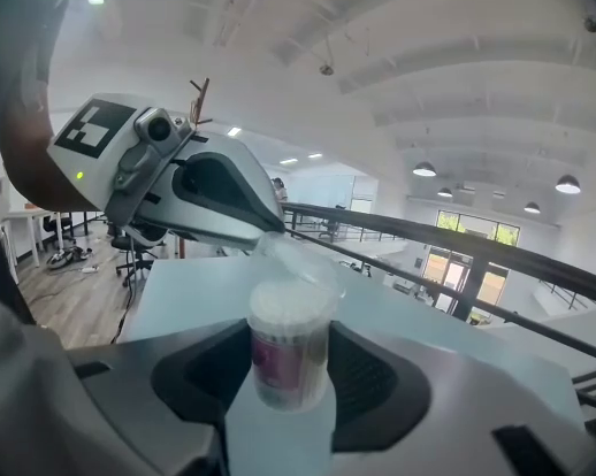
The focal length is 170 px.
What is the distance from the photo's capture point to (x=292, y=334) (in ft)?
0.25

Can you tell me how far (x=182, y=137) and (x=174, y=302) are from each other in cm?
42.7

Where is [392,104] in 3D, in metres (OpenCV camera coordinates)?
(2.157, -3.004, 3.067)

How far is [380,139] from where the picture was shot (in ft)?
14.10

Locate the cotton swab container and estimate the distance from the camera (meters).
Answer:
(290, 343), 0.076 meters

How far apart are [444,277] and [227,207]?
23.892 ft

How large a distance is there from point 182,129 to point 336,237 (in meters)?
5.11

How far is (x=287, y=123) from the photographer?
302.7 centimetres

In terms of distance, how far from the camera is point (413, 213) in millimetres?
5548

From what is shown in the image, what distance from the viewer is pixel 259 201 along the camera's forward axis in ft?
0.38

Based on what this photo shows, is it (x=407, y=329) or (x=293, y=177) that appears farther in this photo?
(x=293, y=177)

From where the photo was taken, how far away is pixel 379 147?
14.504 feet

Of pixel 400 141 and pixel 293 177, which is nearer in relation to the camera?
pixel 400 141

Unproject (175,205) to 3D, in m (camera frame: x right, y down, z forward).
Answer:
(-0.084, -0.023, 0.104)

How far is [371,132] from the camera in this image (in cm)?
405.1

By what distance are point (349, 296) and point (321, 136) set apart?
385.7 centimetres

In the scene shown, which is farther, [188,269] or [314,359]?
[188,269]

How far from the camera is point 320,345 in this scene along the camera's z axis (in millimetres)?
81
